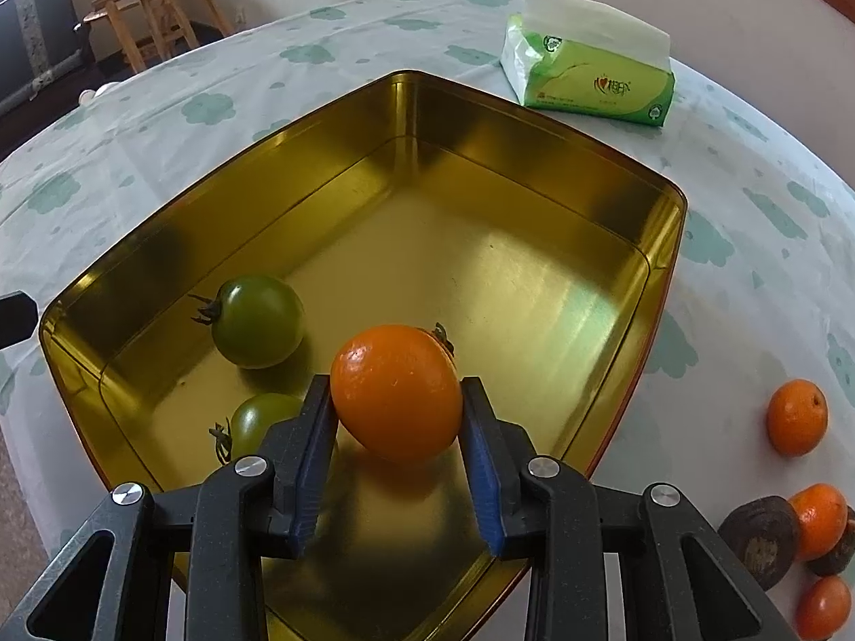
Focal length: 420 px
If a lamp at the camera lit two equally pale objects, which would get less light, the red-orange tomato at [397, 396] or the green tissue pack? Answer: the green tissue pack
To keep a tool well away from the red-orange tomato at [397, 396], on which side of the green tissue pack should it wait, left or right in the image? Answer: right
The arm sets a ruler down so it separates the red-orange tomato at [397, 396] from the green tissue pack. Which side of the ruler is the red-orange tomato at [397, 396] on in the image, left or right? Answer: left
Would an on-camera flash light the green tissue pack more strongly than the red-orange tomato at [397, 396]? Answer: no
